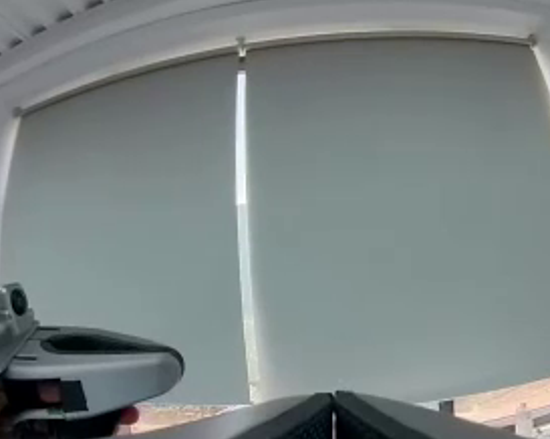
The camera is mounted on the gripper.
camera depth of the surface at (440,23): 1394 mm
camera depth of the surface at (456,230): 1226 mm
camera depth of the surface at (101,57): 1688 mm
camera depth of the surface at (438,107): 1369 mm
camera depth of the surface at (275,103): 1539 mm
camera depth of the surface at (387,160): 1360 mm
